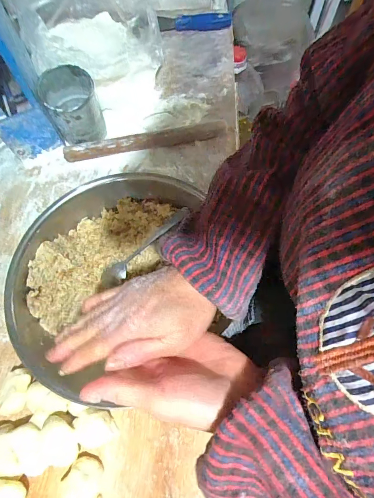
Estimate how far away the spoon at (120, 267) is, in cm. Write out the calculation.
Edge pixels: (97, 287), (188, 213)
Actual size across the view ≈ 15.8 cm
Size in the image = √((188 − 97)² + (287 − 213)²) = 117 px
Focal length ≈ 310 px
Distance = focal length × actual size ÷ size in the image = 310 × 15.8 ÷ 117 = 41.9 cm
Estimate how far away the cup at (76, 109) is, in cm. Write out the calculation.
Edge pixels: (58, 66), (81, 143)
Actual size across the view ≈ 13.6 cm
Size in the image = √((81 − 58)² + (143 − 66)²) = 80 px
Distance = focal length × actual size ÷ size in the image = 310 × 13.6 ÷ 80 = 52.7 cm
